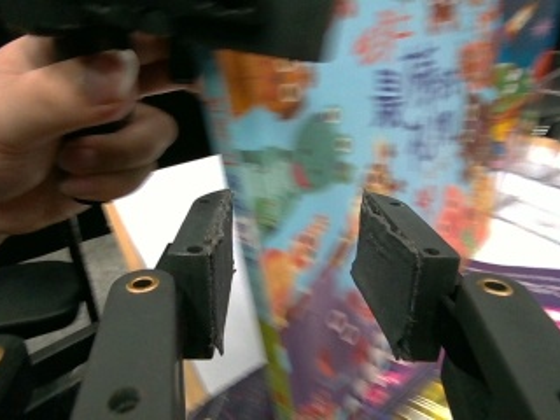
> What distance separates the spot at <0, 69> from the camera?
It's about 5.6 in away.
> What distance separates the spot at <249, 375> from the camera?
It's about 8.8 in away.
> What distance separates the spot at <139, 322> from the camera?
It's about 2.3 in away.
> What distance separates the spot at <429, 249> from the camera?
It's about 3.0 in away.
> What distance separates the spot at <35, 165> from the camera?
It's about 5.8 in away.
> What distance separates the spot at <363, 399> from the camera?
It's about 7.7 in away.
